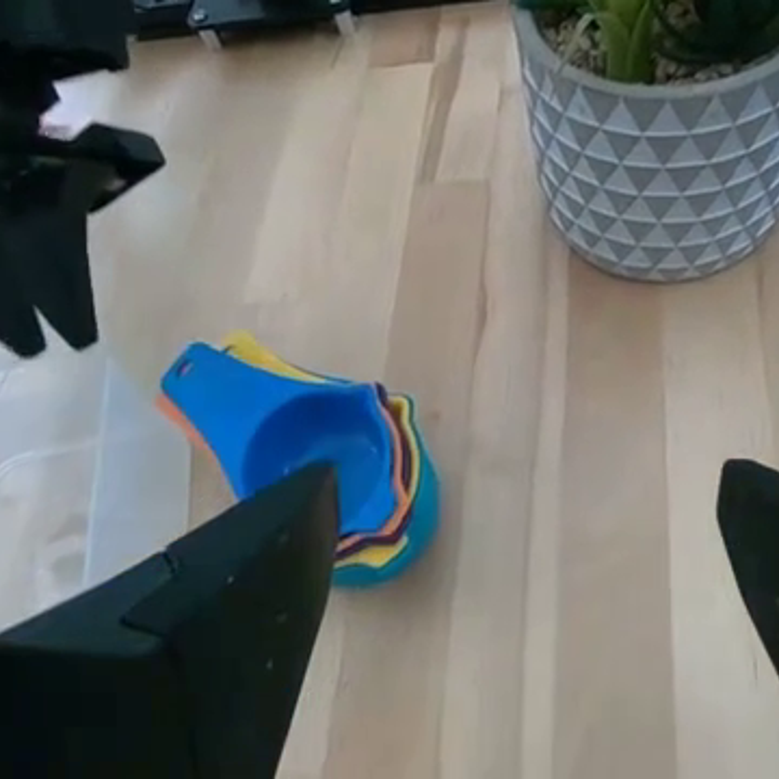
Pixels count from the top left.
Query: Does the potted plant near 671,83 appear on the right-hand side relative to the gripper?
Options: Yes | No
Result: Yes
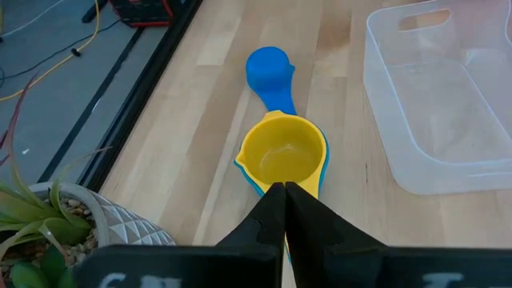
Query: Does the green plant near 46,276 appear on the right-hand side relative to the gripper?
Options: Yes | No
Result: No
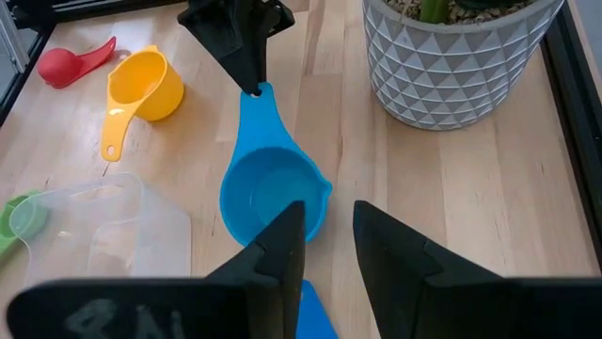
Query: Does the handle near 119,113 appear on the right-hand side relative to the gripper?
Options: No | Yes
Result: No
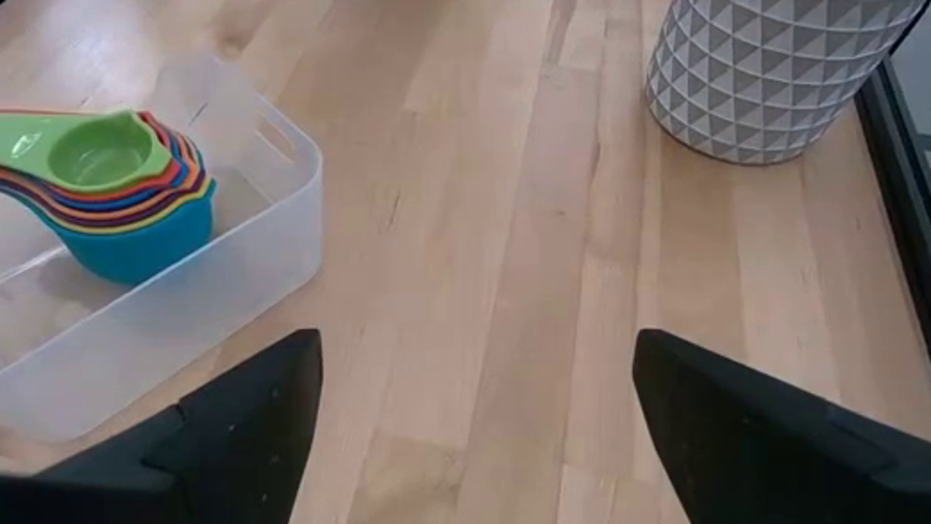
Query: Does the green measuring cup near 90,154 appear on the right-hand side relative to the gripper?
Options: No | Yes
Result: No
